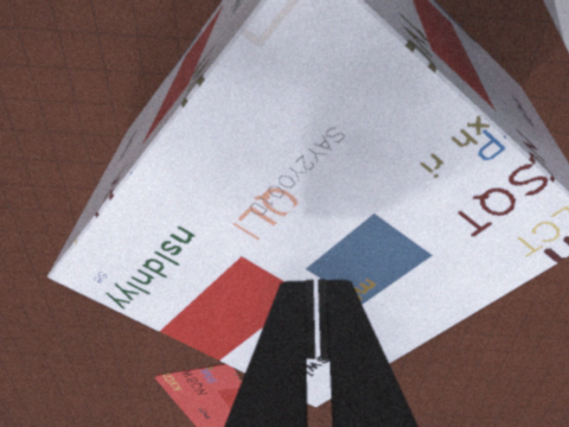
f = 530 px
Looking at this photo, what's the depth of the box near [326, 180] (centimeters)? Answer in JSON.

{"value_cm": 13.3}

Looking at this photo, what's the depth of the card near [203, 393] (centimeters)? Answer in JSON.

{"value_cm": 35.7}

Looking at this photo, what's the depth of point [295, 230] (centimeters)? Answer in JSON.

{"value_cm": 14.5}

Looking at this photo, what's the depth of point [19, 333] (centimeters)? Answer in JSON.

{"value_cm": 32.6}

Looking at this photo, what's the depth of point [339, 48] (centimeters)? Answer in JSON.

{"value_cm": 11.1}

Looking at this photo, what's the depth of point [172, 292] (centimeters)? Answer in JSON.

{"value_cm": 16.4}

